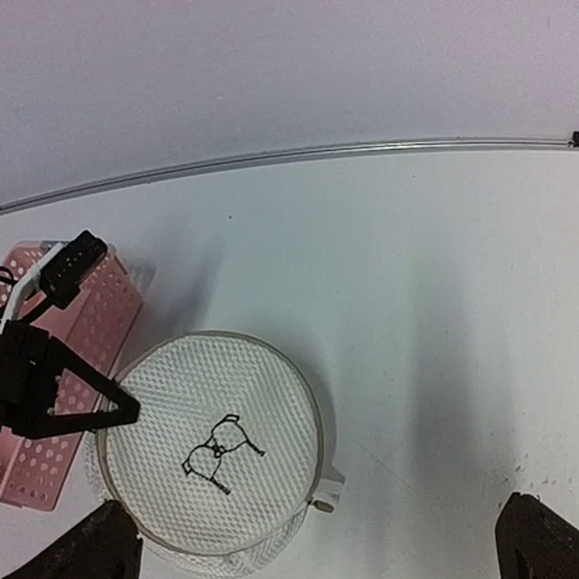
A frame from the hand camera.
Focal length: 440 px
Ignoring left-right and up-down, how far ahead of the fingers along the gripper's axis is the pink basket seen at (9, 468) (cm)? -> 15.5 cm
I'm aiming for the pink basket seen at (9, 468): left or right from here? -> left
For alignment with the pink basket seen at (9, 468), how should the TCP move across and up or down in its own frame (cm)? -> 27.7 cm left, 17.7 cm down
